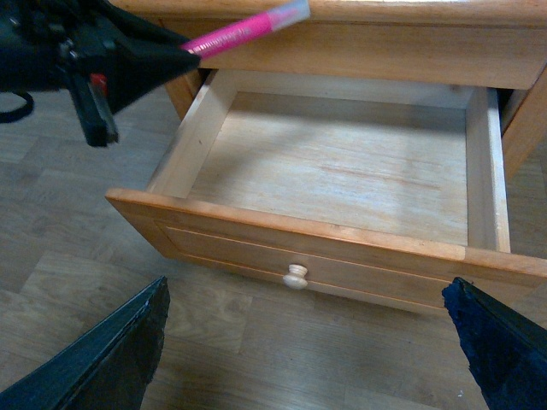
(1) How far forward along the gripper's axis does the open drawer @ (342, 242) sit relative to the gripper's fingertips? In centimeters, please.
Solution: Estimated 13.9 cm.
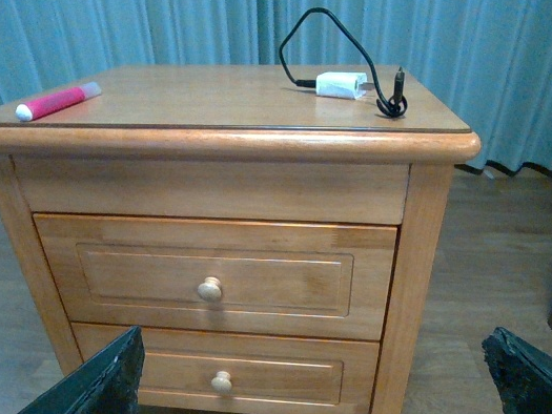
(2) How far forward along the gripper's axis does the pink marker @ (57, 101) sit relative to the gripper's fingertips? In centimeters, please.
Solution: Estimated 35.2 cm.
